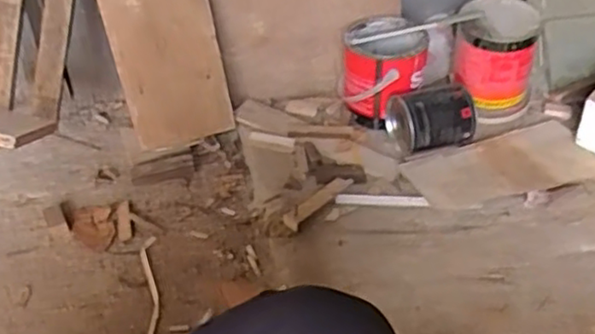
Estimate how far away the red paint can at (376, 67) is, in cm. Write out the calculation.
Opposite edges: (382, 16), (382, 126)
Real span ~ 20.3 cm
Span in pixels = 126 - 16 = 110 px
Focal length ~ 670 px
Distance from the camera = focal length * real span / span in pixels = 670 * 20.3 / 110 = 123.6 cm
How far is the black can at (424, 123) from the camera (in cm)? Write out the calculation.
Opposite edges: (385, 128), (475, 110)
Real span ~ 16.1 cm
Span in pixels = sqrt((475 - 385)**2 + (128 - 110)**2) = 92 px
Distance from the camera = focal length * real span / span in pixels = 670 * 16.1 / 92 = 117.3 cm
